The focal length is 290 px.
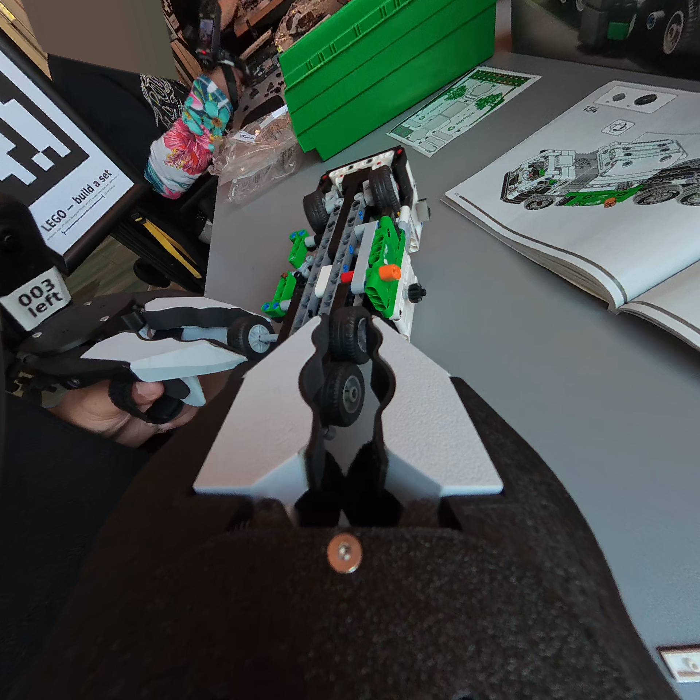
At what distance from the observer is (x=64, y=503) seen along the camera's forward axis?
7.33 inches

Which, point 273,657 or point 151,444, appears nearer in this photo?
point 273,657

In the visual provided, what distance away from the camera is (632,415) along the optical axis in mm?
154

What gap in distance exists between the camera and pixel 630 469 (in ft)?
0.474

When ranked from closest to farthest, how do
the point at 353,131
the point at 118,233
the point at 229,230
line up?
the point at 353,131 < the point at 229,230 < the point at 118,233

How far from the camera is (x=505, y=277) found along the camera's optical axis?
0.226 meters

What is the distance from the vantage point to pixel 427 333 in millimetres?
232

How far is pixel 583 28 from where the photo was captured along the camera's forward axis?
29.1cm

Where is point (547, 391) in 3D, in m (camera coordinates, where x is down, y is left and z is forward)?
(0.025, -0.119, 0.176)

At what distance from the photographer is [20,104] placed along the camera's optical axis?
44.0cm

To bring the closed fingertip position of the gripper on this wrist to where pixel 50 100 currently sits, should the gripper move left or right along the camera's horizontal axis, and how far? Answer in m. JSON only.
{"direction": "left", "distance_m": 0.475}

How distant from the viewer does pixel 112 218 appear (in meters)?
0.544

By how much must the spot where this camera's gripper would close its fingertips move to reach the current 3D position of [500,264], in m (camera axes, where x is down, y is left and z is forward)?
(-0.053, -0.121, 0.081)

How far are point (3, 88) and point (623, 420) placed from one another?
815 mm

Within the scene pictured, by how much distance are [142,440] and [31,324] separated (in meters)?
0.110

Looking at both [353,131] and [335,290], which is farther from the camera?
[353,131]

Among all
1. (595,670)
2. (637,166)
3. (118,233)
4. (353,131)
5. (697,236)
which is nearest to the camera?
(595,670)

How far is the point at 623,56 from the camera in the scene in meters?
0.273

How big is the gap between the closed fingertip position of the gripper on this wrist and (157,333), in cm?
16.2

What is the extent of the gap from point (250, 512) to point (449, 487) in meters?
0.043

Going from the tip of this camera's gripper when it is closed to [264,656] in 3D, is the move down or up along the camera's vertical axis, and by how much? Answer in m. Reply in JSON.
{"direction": "down", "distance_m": 0.056}

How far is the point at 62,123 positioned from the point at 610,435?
805 mm

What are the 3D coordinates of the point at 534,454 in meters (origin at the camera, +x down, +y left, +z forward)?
(0.025, -0.044, 0.070)

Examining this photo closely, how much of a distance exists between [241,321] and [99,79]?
3.447 feet

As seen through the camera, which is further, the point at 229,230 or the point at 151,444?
the point at 229,230

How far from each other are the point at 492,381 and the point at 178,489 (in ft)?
0.604

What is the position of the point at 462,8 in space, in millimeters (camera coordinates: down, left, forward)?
(-405, -133, 348)
